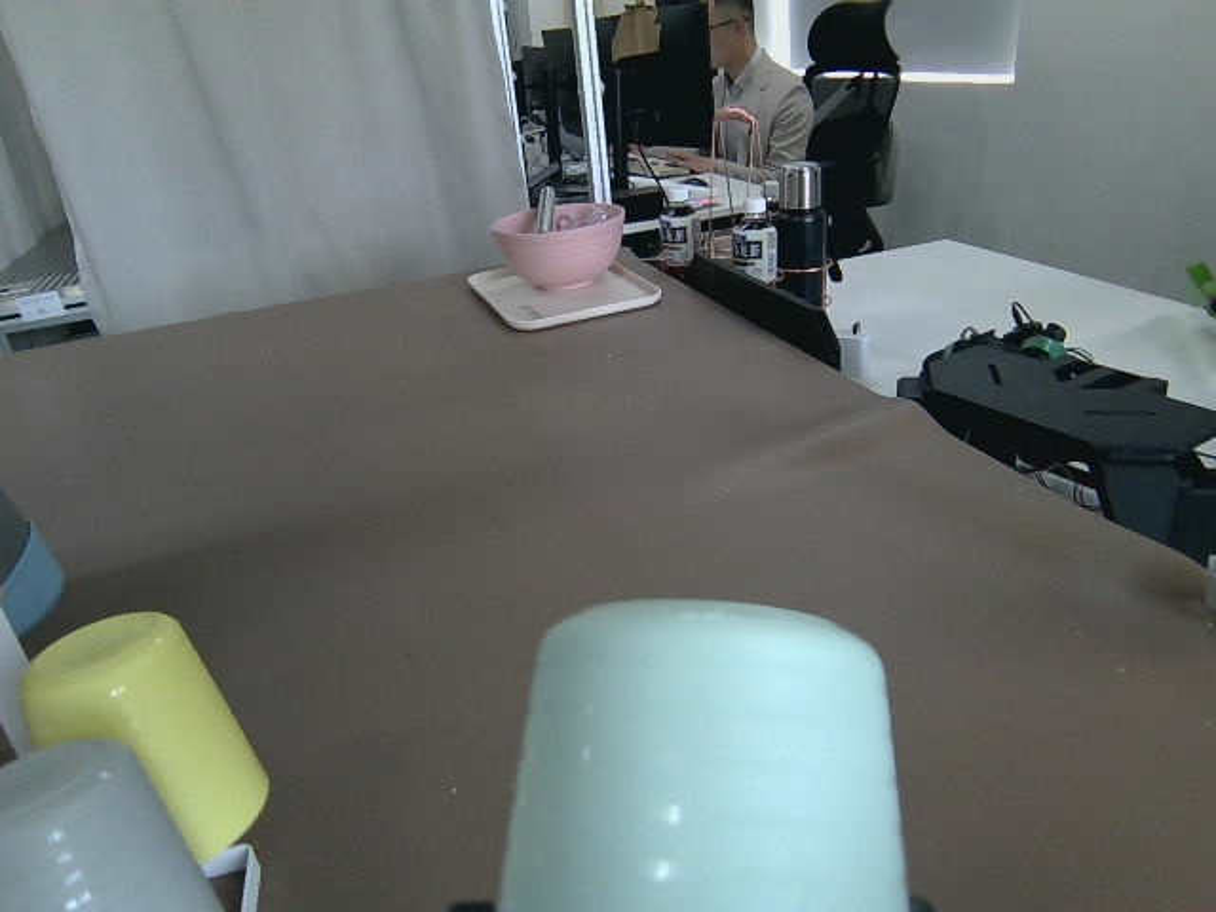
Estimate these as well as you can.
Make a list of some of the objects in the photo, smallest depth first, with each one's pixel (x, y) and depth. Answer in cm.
1. gray cup: [84, 825]; 25.5 cm
2. yellow cup: [137, 681]; 31.7 cm
3. white tray: [242, 857]; 42.4 cm
4. small bottle with label: [753, 240]; 118.8 cm
5. black thermos bottle: [800, 219]; 121.1 cm
6. white tray: [523, 306]; 122.8 cm
7. pink bowl: [569, 259]; 123.6 cm
8. small bottle with label: [679, 228]; 132.1 cm
9. white curtain: [209, 156]; 179.3 cm

